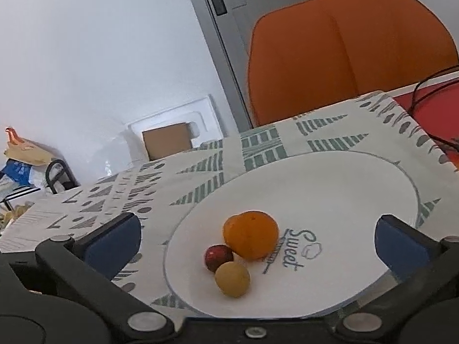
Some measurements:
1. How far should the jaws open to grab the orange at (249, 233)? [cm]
approximately 4.3 cm
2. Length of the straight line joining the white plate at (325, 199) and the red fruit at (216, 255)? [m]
approximately 0.107 m
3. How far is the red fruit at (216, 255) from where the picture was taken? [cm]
approximately 26.7 cm
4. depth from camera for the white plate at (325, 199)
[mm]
approximately 311 mm
